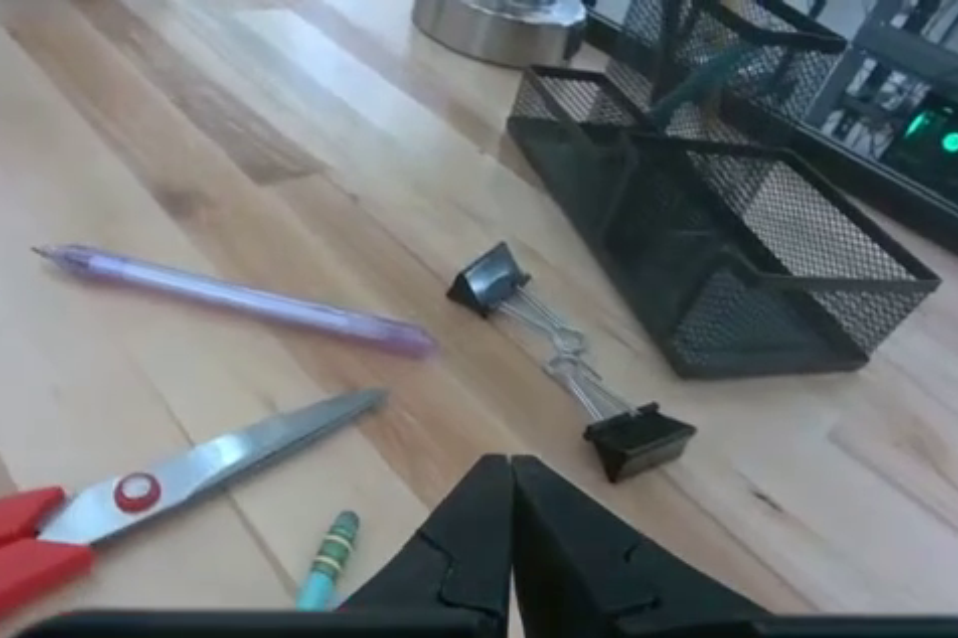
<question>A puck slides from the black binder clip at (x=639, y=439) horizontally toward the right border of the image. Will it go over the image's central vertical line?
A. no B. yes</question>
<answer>A</answer>
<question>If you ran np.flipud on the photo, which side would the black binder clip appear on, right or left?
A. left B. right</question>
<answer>B</answer>
